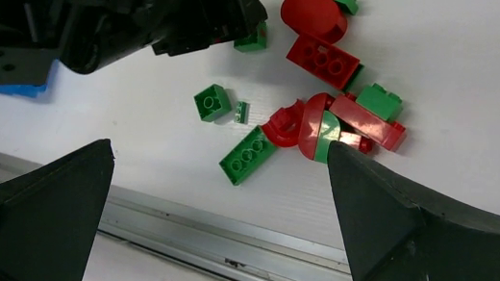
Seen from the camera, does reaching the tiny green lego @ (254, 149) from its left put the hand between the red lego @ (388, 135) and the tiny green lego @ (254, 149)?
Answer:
no
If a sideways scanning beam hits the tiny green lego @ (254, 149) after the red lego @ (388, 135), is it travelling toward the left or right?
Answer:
left
